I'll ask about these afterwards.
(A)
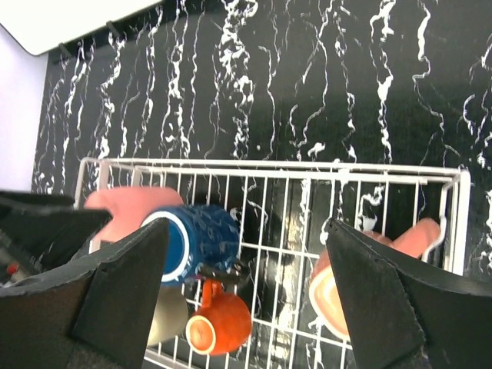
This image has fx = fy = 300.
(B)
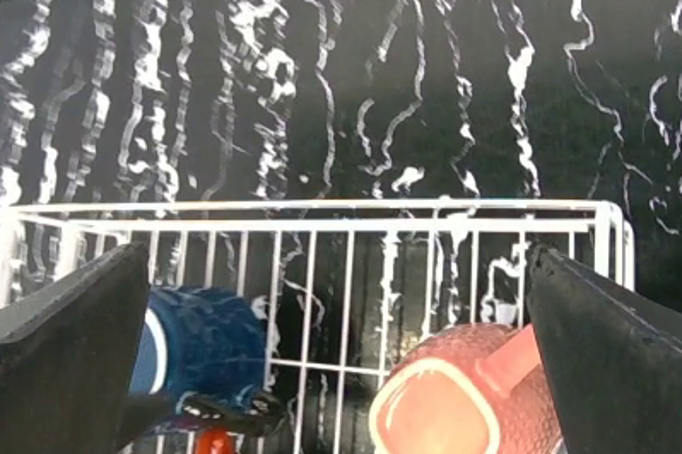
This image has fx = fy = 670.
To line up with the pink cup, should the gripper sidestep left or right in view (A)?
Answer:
Left.
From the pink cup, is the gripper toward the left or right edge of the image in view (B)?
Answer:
Left.
